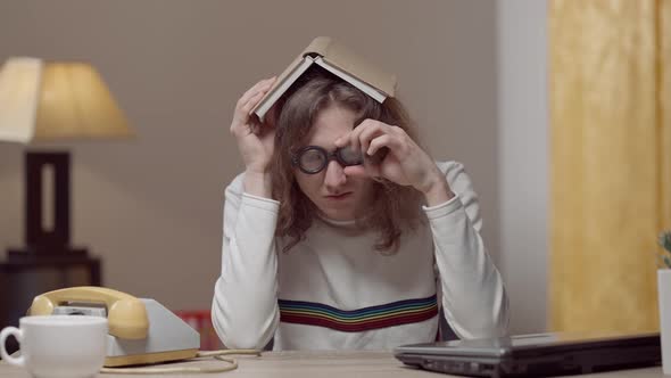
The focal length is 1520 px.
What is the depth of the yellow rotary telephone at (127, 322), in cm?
213.6
